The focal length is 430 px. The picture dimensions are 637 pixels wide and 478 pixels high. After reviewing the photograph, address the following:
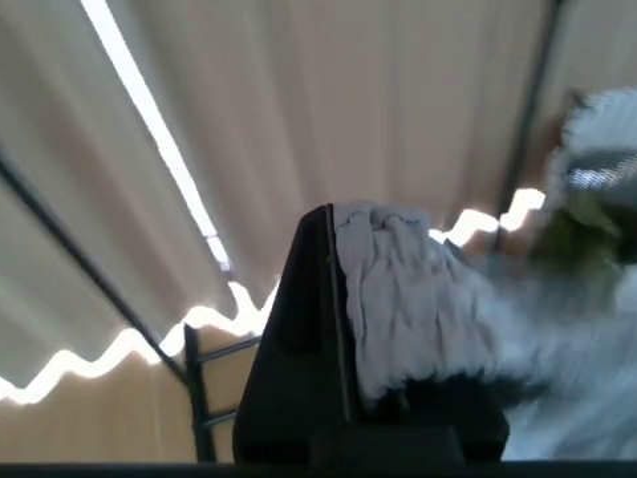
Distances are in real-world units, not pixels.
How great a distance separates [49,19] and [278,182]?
479 mm

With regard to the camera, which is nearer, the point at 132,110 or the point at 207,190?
the point at 132,110

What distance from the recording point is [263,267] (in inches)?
43.97

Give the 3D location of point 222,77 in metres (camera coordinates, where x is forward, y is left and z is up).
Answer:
(0.744, 0.165, 0.277)

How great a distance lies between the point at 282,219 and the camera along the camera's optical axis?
102.6 cm

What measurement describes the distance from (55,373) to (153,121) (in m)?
0.833

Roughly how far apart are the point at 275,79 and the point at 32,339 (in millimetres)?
857

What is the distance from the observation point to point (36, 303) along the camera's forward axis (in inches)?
36.70

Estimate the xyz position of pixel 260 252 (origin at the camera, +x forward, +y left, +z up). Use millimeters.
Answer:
(1087, 143, -33)

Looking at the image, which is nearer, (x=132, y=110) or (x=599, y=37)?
(x=132, y=110)

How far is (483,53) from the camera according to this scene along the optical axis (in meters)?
0.865

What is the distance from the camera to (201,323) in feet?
3.933

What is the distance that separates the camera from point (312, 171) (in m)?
0.950

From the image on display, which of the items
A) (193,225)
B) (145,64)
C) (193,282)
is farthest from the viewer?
(193,282)

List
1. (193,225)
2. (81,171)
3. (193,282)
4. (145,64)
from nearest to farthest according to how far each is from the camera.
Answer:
(145,64)
(81,171)
(193,225)
(193,282)

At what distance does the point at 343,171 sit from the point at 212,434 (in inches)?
26.72

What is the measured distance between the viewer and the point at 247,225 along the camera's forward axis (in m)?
1.004

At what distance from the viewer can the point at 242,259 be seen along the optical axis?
1.053m

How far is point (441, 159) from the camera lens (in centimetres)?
104.8

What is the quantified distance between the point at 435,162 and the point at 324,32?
1.460 feet

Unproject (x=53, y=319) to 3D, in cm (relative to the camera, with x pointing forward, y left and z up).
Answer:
(98.8, 60.7, -18.4)

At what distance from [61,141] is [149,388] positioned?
67.0cm

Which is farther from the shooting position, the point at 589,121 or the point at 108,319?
the point at 108,319
